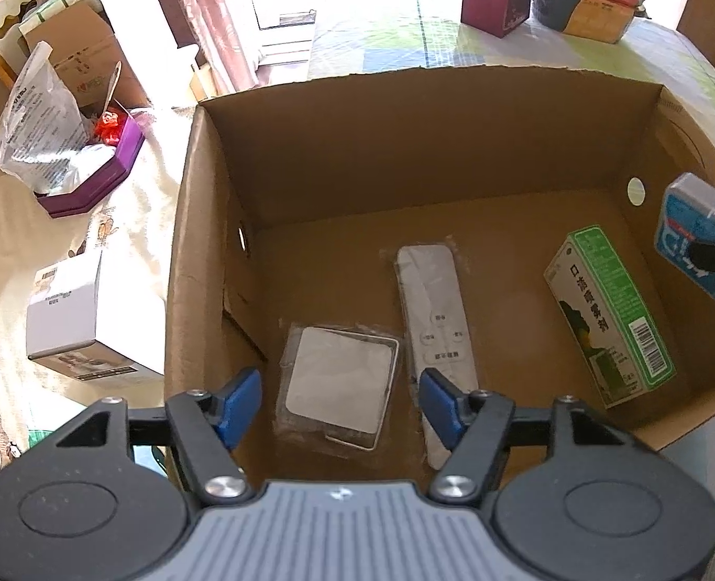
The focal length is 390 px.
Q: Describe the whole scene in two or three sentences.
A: A gripper with blue-padded fingers hovers over a large open brown box. Inside are a pale remote-like object, a square item in clear wrapping and a green and white carton, with a blue packet at the right edge. Other boxes and a plastic bag sit on the surfaces around it.
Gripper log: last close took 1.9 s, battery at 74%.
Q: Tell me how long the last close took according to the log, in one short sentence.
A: The last close took 1.9 s.
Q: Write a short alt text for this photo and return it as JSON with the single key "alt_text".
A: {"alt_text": "A gripper's view into an open box holding a few small household items"}
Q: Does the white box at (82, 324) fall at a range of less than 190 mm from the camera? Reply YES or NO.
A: NO
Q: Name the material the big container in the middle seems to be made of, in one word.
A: Cardboard
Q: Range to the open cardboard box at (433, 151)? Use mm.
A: roughly 244 mm
